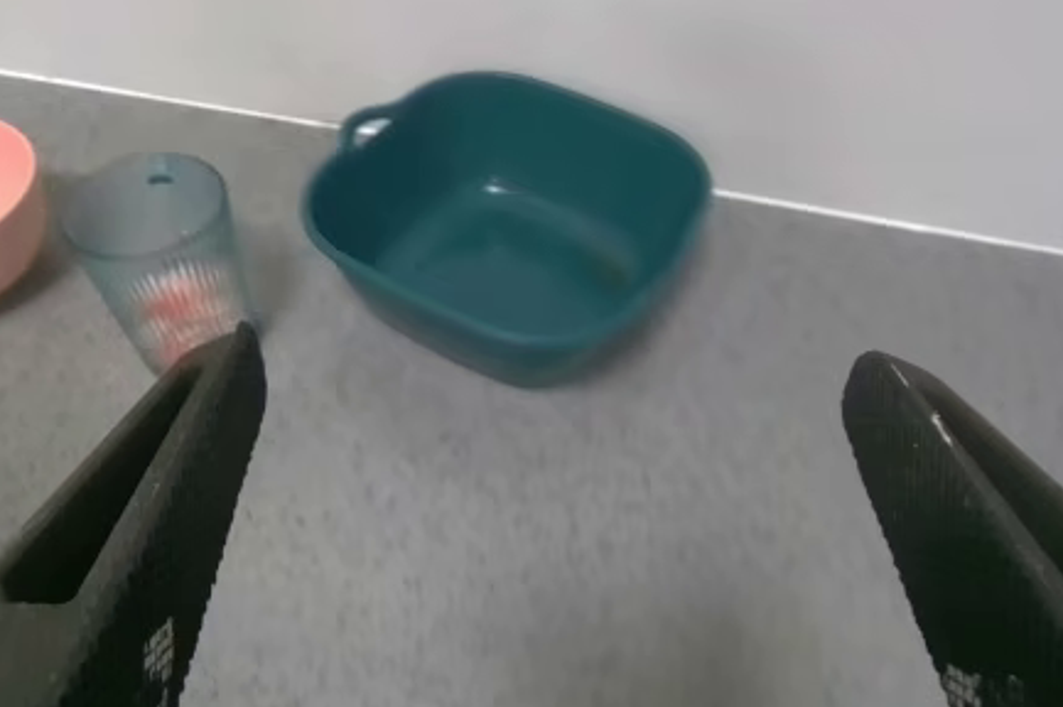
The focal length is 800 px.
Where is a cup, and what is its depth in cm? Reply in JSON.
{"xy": [155, 256], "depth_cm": 39.1}
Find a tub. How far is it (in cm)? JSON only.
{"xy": [506, 222], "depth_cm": 55.8}
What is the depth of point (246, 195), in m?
0.580
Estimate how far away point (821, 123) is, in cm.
53.9
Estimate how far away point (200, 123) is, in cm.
63.2
